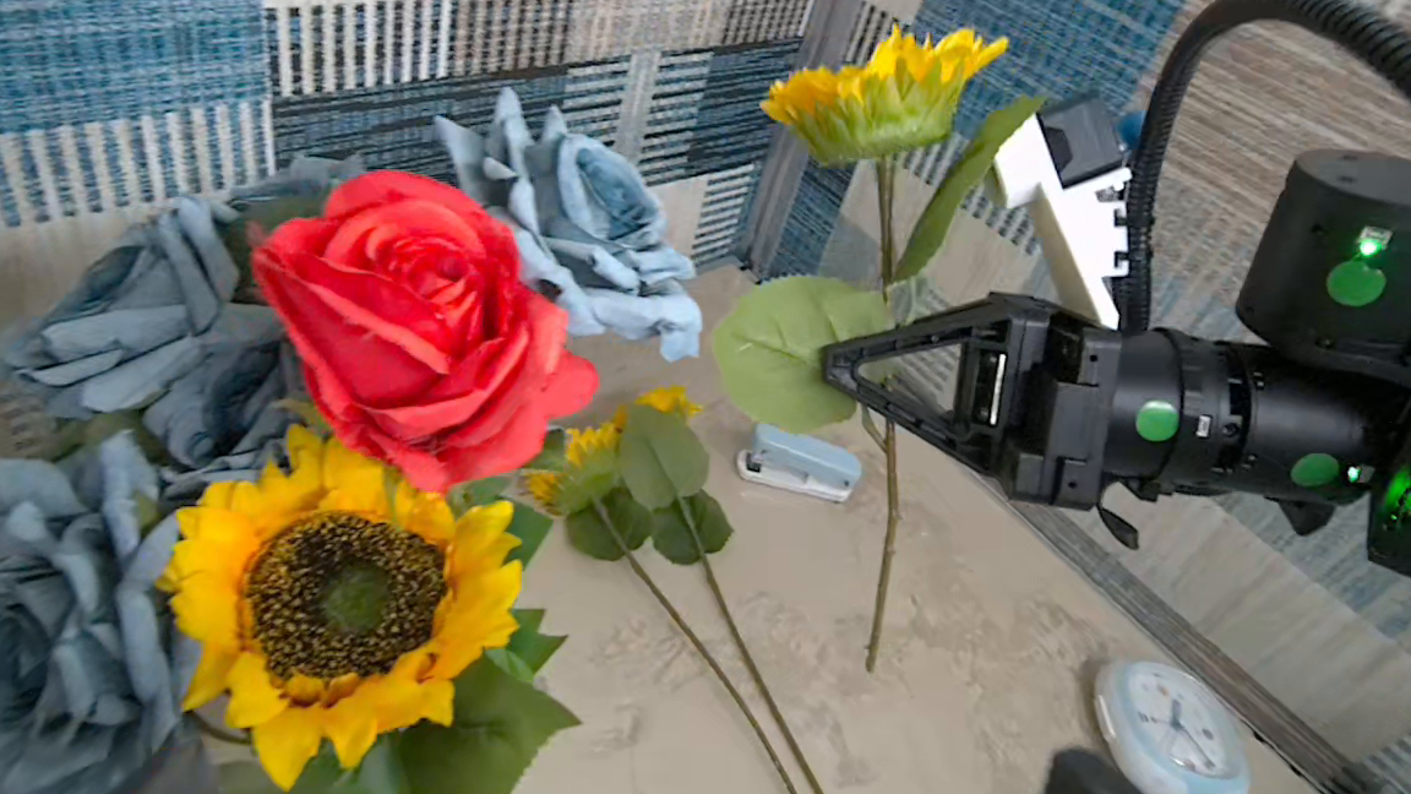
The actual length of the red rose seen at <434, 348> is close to eight centimetres.
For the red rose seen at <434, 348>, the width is six centimetres.
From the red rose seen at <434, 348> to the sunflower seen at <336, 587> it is eight centimetres.
